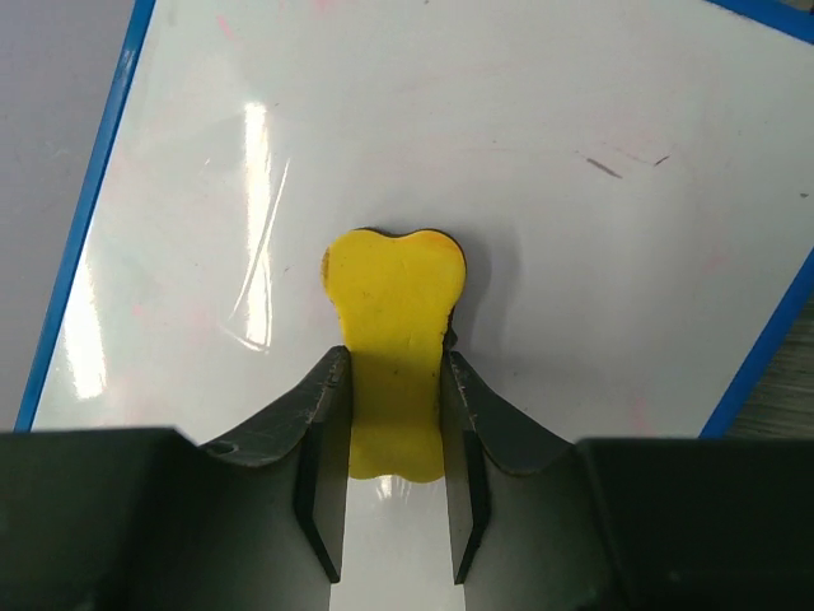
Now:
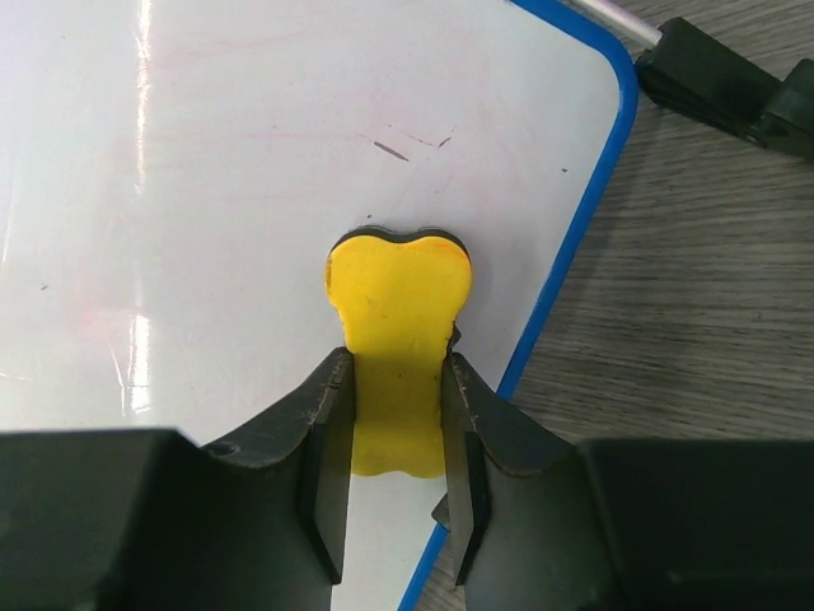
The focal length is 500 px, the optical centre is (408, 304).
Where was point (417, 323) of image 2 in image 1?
moved
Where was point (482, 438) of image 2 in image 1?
on the gripper
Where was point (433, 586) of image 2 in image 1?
hidden
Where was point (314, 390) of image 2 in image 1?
on the gripper
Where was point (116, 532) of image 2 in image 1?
on the gripper
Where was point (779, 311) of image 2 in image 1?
out of view
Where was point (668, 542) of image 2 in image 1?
on the gripper
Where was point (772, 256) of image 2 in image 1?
out of view
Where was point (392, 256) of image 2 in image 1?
moved
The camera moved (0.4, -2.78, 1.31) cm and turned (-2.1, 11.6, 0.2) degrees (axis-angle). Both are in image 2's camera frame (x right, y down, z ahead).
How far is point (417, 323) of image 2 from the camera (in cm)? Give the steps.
Match in image 1: it moved, so can't triangulate
Depth ≈ 13.1 cm
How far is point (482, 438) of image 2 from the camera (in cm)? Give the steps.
Match in image 1: it moves with the camera, so can't triangulate
Depth ≈ 8.2 cm
